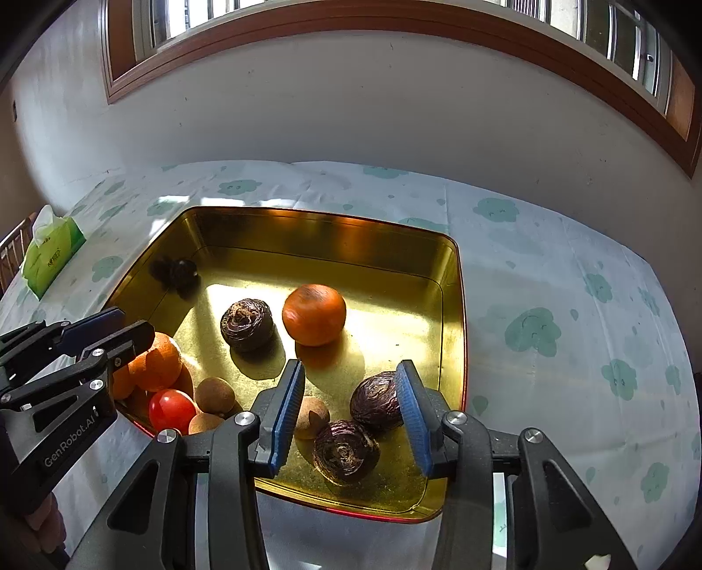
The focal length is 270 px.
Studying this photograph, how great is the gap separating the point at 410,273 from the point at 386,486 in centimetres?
15.9

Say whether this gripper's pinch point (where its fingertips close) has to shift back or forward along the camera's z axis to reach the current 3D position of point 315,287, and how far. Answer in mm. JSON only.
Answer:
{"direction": "forward", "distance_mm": 41}

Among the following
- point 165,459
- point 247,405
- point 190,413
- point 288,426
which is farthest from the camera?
point 247,405

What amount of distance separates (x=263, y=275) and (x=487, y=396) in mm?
196

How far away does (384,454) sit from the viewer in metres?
0.14

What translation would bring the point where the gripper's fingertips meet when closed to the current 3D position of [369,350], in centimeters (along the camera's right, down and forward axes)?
(1.2, -0.1, 4.9)

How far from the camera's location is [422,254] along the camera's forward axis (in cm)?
19.9

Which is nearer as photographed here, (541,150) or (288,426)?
(288,426)

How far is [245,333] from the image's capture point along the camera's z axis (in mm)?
161

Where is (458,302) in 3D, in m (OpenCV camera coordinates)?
(0.062, 0.003, 0.147)

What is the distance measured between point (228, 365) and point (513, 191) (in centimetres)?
52.0

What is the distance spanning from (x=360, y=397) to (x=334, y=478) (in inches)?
1.80

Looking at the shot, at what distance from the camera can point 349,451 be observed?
116 mm

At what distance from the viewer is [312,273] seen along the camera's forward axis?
8.72 inches

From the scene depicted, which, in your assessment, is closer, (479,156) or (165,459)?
(165,459)

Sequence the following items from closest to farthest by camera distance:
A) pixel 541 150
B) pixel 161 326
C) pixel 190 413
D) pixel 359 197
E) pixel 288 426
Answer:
pixel 288 426, pixel 190 413, pixel 161 326, pixel 359 197, pixel 541 150

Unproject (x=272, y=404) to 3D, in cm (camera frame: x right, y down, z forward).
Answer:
(-2.6, 3.6, 8.4)

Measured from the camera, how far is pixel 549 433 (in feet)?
0.43

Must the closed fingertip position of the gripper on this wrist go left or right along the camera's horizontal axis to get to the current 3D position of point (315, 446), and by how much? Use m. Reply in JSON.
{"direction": "left", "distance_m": 0.018}

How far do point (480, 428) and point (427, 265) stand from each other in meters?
0.15

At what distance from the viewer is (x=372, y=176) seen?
329 mm

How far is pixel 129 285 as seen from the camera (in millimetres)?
159

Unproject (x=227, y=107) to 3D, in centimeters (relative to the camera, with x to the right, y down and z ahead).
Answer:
(-25.9, -40.3, 42.3)

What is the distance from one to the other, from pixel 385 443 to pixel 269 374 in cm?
8.5

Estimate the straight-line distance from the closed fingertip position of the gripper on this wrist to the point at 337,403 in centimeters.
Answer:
3.9

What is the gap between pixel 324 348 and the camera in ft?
0.59

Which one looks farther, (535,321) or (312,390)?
(535,321)
